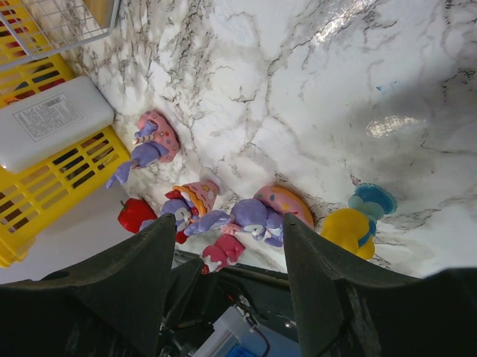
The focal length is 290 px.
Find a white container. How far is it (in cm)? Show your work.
Position in the image: (50, 120)
Edges: (35, 95), (62, 148)
Size in the image = √((62 − 35)² + (148 − 95)²) = 59 px
True size ≈ 8.0 cm
Depth = focal length × true size ÷ size in the image = 290 × 8.0 ÷ 59 = 39.3 cm
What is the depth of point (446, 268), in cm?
18.3
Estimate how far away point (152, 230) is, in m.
0.115
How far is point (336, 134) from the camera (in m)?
0.178
